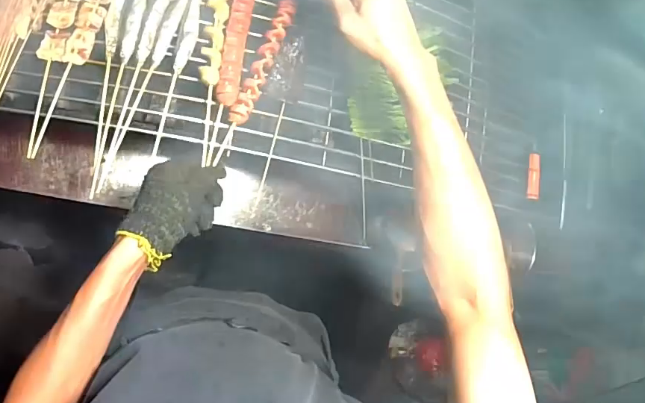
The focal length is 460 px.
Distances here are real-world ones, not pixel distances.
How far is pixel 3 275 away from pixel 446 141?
129.2 cm

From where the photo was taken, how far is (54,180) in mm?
615

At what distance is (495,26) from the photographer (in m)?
0.718

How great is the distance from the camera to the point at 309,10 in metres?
0.595

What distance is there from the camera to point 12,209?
3.751ft

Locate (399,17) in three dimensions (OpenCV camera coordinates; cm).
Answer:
(8.6, -18.1, 43.4)

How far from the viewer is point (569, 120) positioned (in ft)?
2.507

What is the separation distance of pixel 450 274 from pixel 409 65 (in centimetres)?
20.2

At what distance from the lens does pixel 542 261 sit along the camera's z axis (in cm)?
91.3

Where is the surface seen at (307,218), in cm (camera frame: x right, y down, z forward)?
(-2.5, 2.9, 78.2)

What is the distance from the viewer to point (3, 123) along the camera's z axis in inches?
23.26

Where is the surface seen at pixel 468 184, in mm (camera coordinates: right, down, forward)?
(143, -16, 431)

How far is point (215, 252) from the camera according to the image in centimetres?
145.6

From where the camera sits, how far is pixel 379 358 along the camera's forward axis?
1.738 m
